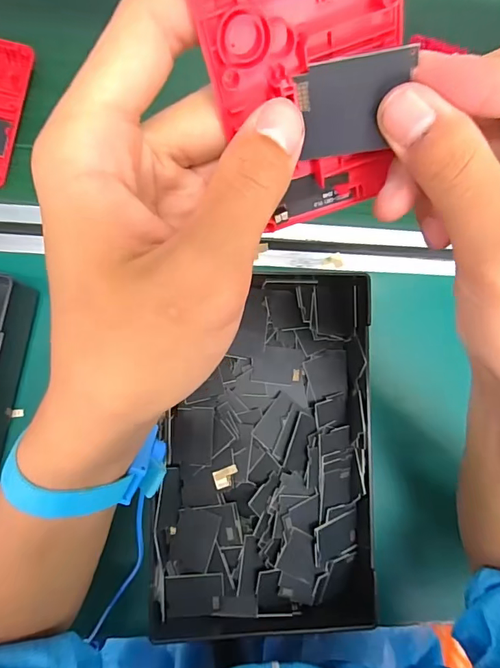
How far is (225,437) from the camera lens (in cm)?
31.9

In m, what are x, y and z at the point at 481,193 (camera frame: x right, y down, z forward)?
(0.070, -0.042, 0.131)

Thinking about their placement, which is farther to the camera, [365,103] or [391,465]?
[391,465]

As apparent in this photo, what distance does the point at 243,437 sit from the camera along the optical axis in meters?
0.322

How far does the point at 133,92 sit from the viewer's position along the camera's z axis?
0.124 metres

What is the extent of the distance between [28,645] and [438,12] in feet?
2.306

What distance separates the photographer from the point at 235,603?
31.7 centimetres

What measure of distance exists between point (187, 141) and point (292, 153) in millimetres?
36

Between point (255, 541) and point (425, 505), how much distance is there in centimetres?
16.3

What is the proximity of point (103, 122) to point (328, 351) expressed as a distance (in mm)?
268

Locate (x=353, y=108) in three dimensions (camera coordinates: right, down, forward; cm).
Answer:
(3.4, -7.5, 14.5)

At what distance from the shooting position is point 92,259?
0.411 feet

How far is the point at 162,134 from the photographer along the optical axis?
0.471ft

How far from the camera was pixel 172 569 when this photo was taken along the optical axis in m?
0.317

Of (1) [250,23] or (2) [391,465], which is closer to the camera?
(1) [250,23]

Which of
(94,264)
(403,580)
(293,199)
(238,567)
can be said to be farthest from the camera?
(403,580)

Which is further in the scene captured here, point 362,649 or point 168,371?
point 362,649

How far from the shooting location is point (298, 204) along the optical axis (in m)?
0.174

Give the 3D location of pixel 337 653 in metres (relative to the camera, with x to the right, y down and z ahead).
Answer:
(0.076, 0.278, 0.380)

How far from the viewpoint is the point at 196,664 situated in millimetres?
376

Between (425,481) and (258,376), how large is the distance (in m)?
0.179

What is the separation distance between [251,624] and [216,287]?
29.7 cm

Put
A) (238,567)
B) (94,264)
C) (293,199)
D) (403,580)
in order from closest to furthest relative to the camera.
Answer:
(94,264) < (293,199) < (238,567) < (403,580)
